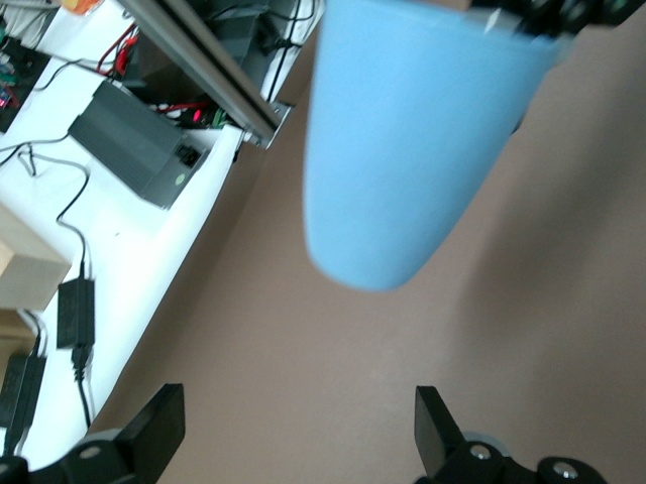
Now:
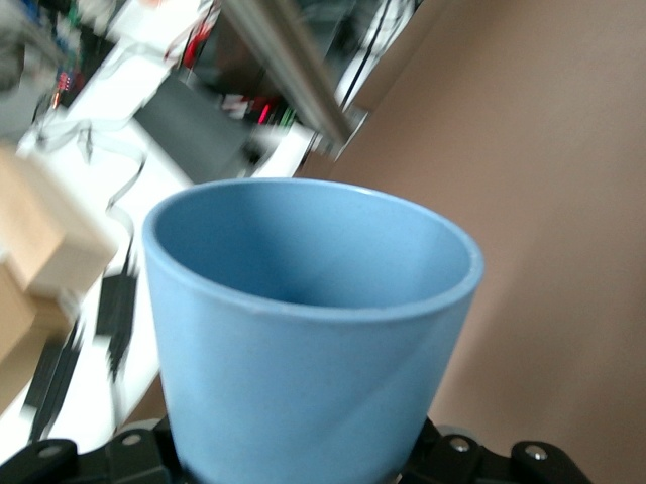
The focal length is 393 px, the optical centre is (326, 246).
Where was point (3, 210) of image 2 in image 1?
out of view
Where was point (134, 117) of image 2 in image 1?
[71, 131]
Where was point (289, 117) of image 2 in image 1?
[220, 119]
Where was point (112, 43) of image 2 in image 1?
[42, 59]
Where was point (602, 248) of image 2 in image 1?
[498, 206]
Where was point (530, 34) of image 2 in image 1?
hidden
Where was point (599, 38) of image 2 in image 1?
hidden
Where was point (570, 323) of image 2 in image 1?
[476, 274]
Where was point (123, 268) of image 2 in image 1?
[80, 274]
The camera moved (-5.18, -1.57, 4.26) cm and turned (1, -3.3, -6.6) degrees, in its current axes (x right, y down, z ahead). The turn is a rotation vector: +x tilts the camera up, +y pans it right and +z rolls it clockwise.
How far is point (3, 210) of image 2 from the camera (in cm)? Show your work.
In image 1: out of view, so can't triangulate
Estimated depth ≈ 62.3 cm
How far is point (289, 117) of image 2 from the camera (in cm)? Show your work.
In image 1: (220, 119)
Lens distortion: small
Corrected for the turn = (220, 119) rotated by (-1, 3.3, 6.6) degrees = (259, 118)
Disparity in x = 259 - 289 = -30 px
Pixels from centre = 259 - 326 = -67 px
Depth = (focal length · move right - pixels from centre · move ahead) / disparity = (393 · (-5.18) - (-67) · 4.26) / (-30) = (-2035.74 - (-285.42)) / (-30) = -1750.32 / (-30) = 58.3 cm
